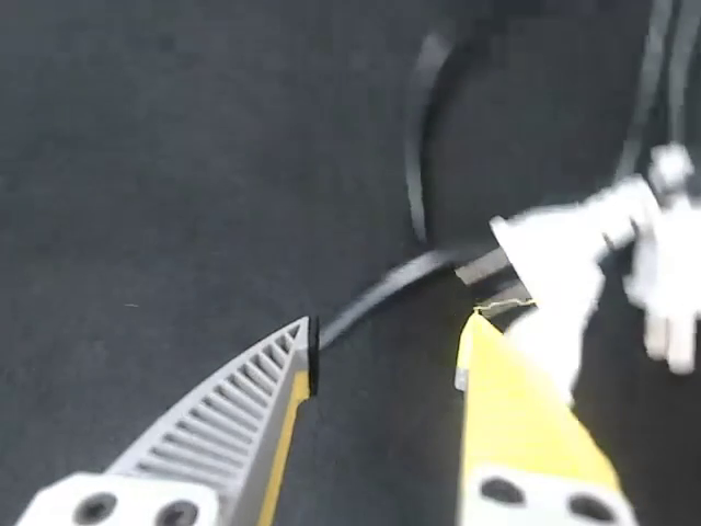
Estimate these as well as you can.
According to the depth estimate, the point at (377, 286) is 15.7 cm from the camera.
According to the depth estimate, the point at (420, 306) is 15.5 cm from the camera.
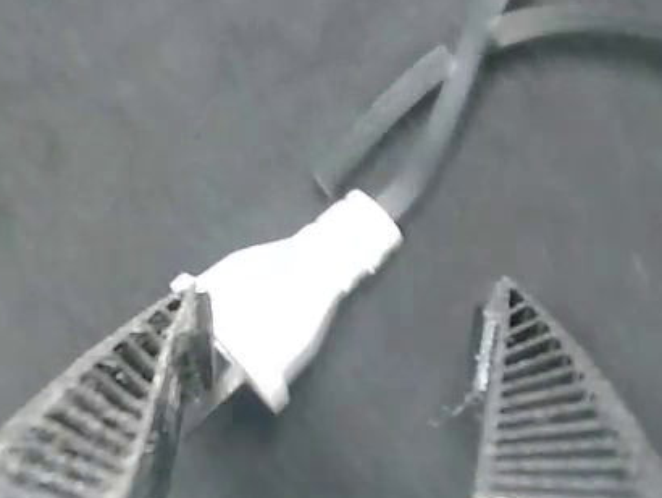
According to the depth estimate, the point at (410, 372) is 13.1 cm from the camera.
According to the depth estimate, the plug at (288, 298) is 12.6 cm from the camera.
